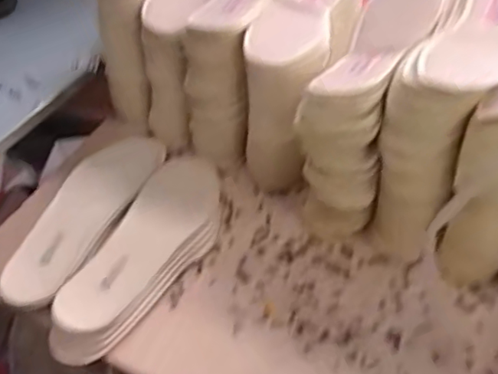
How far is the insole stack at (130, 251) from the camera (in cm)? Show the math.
Edges: (215, 167), (59, 362)
True size ≈ 26.6 cm
Size in pixels = √((215 − 59)² + (362 − 167)²) = 250 px
Focal length ≈ 560 px
Depth = focal length × true size ÷ size in pixels = 560 × 26.6 ÷ 250 = 59.6 cm
